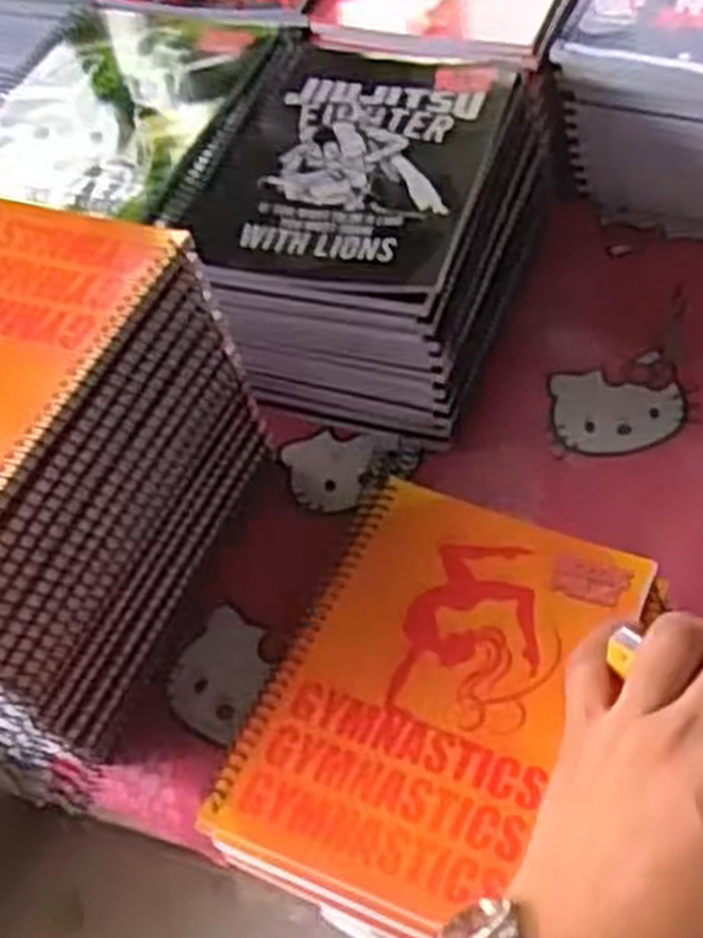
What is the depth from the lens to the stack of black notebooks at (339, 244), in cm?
64.9
